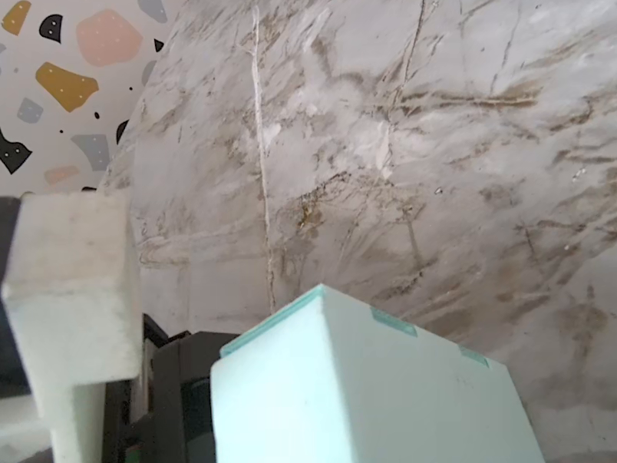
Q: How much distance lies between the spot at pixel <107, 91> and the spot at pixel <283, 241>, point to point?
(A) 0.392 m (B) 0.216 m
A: A
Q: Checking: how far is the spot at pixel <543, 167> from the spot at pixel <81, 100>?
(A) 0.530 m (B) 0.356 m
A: A
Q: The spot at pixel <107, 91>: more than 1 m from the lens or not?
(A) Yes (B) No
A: B
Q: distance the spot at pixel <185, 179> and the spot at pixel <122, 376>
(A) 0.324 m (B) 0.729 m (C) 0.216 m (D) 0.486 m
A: A
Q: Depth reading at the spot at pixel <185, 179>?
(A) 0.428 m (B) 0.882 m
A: A
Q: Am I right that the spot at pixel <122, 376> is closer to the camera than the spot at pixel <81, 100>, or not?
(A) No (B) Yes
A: B
